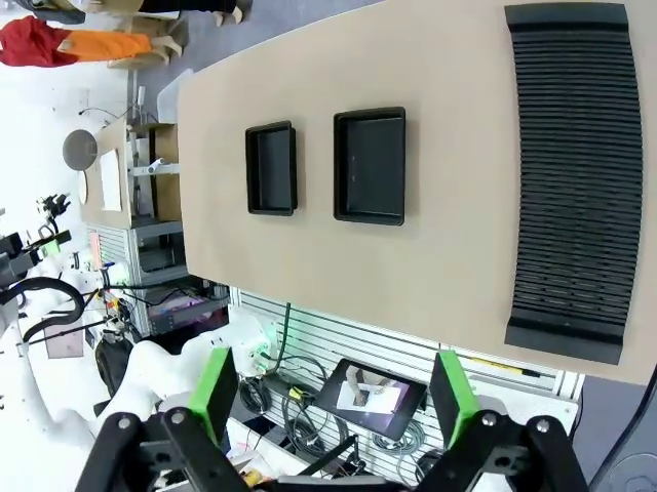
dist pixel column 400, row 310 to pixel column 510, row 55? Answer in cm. Pixel column 510, row 55 lies at a distance from pixel column 400, row 310 of about 46.0 centimeters.
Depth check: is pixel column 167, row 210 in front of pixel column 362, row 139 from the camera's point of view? No
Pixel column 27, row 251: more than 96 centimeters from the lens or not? No
